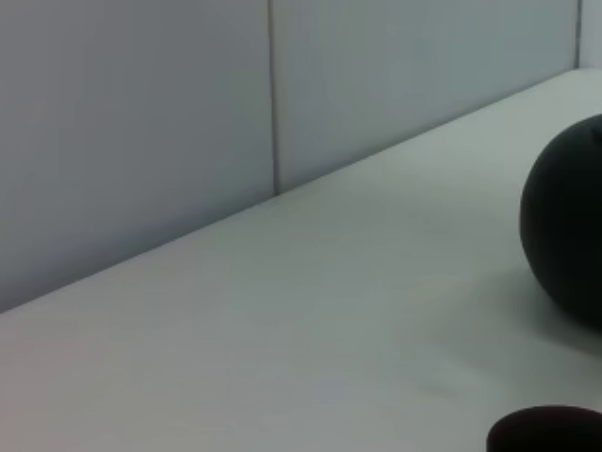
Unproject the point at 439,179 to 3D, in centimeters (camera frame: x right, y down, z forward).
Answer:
(8.7, -2.9, 72.1)

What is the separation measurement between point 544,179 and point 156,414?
0.195 m

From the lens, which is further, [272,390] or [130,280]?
[130,280]

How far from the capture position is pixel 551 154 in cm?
51.9

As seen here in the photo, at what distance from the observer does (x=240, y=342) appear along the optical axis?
0.519 metres

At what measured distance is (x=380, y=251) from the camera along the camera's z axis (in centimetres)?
61.2

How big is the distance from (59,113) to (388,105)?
0.277 metres

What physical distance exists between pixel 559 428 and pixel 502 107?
0.519 m

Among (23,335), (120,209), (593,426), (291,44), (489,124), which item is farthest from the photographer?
(489,124)

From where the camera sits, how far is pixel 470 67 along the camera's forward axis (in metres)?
0.852

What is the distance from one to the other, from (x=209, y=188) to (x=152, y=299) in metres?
0.110

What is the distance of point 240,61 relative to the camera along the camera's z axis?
0.656 metres

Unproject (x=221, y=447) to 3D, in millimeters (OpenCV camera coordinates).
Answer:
(-29, 82, 437)

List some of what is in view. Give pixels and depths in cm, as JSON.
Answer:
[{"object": "pale panelled wall", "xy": [187, 19], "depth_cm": 61.8}]

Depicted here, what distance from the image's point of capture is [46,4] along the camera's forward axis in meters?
0.547

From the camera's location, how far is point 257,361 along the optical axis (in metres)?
0.500

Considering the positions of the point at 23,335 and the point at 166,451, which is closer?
the point at 166,451

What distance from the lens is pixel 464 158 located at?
76.2 cm
